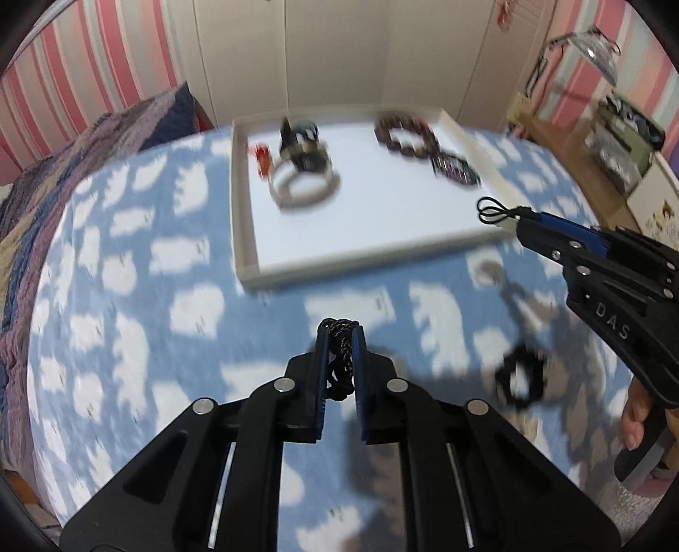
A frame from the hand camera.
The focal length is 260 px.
The distance between the lens and the spot at (226, 382) is 18.6 cm.
From where the picture was taken, the spot at (537, 403) is about 18.9 cm away.
Comparing the spot at (342, 419) and the spot at (234, 198), the smaller distance from the camera belongs to the spot at (342, 419).
Of the spot at (532, 223) and the spot at (158, 232), the lower depth value goes to the spot at (532, 223).
The spot at (393, 150) lies at roughly 32.1 cm from the camera.
The spot at (234, 198) and the spot at (537, 403) sit about 37.9 cm from each other.
